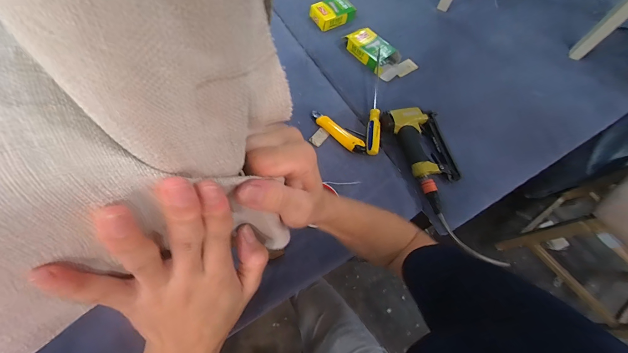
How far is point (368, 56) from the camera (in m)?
0.736
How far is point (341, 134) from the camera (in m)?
0.665
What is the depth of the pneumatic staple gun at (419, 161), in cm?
63.6
